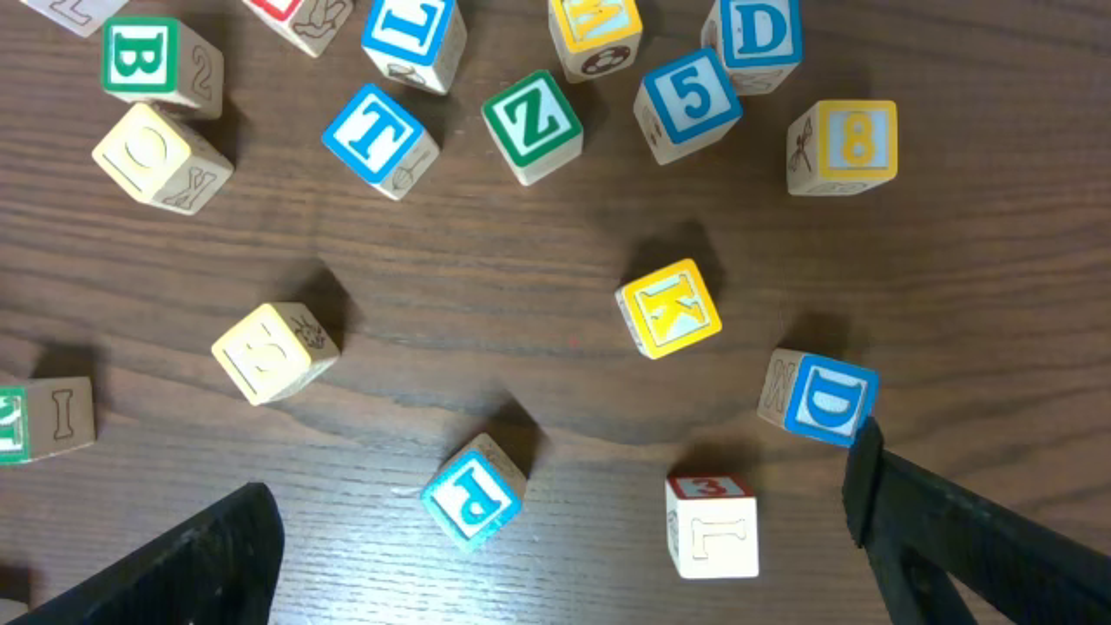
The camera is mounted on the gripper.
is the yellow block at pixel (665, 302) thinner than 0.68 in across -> No
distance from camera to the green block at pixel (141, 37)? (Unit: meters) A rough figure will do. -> 0.22 m.
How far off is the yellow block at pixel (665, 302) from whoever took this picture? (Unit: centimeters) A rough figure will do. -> Around 21 cm.
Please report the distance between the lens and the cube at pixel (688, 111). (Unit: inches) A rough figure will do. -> Approximately 8 in.
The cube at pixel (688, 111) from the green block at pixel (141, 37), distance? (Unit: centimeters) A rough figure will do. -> About 22 cm apart.
